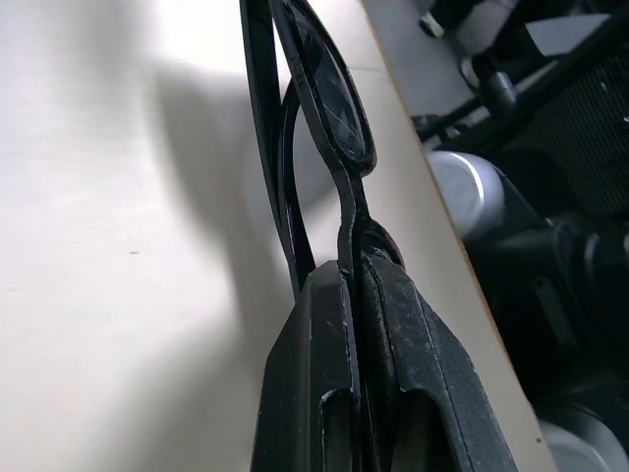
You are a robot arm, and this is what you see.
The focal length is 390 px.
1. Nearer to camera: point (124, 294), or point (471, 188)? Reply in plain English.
Comparing point (124, 294) and point (471, 188), the smaller distance from the camera belongs to point (124, 294).
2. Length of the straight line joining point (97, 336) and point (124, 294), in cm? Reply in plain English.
The actual distance between point (97, 336) and point (124, 294) is close to 1.2 centimetres.
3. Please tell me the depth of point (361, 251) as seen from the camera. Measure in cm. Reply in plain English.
Along the camera's viewing axis, point (361, 251) is 9.6 centimetres out.
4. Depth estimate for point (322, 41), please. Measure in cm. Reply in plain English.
Looking through the camera, point (322, 41) is about 11.2 centimetres away.
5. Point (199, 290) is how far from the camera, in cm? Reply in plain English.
The camera sees point (199, 290) at a depth of 10.8 centimetres.
